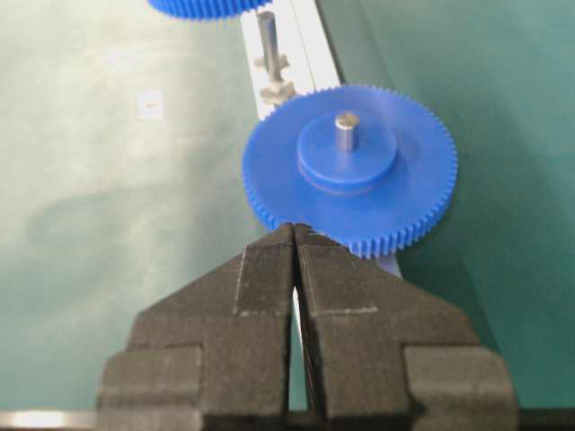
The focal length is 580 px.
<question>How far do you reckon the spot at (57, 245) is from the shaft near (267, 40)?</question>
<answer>The 3D distance between the spot at (57, 245) and the shaft near (267, 40) comes to 18.7 cm.</answer>
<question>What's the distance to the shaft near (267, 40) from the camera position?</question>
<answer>Along the camera's viewing axis, the shaft near (267, 40) is 37.6 cm out.</answer>
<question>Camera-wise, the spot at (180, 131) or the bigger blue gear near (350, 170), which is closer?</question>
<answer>Between the spot at (180, 131) and the bigger blue gear near (350, 170), the lens is nearest to the bigger blue gear near (350, 170).</answer>
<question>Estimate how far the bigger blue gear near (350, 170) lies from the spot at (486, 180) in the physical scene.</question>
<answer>The estimated distance from the bigger blue gear near (350, 170) to the spot at (486, 180) is 11.0 cm.</answer>
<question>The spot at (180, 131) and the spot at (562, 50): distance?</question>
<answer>The vector from the spot at (180, 131) to the spot at (562, 50) has a length of 28.4 cm.</answer>
